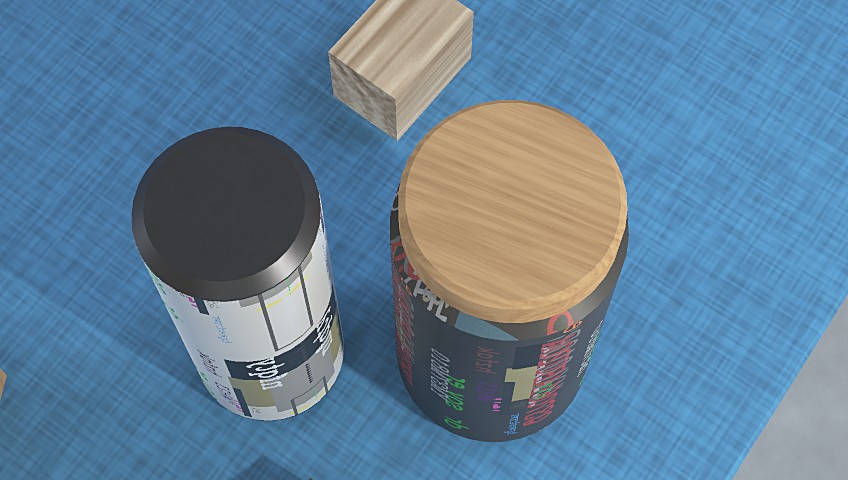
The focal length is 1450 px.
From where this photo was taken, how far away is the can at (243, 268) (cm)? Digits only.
39.6
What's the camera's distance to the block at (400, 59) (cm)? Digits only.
53.3
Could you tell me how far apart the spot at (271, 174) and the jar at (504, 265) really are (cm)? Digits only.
7.1
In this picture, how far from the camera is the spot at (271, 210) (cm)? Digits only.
40.3
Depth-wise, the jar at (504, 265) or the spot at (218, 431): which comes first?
jar at (504, 265)
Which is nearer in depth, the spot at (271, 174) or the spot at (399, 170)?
spot at (271, 174)
